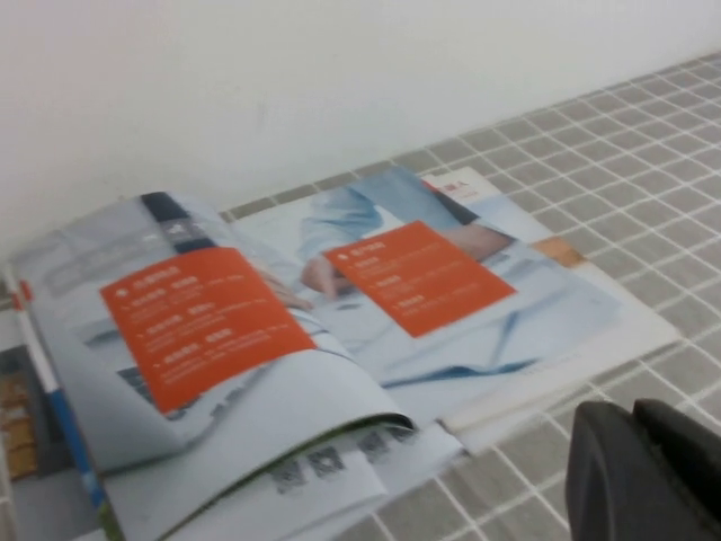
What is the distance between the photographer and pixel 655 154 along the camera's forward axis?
717mm

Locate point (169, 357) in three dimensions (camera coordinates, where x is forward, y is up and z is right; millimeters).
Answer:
(431, -50, -117)

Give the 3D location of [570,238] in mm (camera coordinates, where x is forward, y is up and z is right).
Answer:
(606, 36, 191)

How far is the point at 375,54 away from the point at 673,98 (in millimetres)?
401

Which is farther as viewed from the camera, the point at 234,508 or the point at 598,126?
the point at 598,126

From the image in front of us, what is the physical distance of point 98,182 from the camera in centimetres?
57.2

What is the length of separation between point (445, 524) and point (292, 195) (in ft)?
1.203

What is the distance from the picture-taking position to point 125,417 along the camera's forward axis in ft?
1.332

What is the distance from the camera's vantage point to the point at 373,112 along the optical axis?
67.5 cm

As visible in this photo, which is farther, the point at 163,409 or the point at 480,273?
the point at 480,273

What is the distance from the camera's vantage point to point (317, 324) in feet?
1.553

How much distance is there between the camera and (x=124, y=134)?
0.559 m

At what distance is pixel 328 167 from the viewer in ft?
2.251

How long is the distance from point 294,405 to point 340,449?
4.4 centimetres

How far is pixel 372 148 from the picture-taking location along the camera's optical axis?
0.702m

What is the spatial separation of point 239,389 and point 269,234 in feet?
0.724
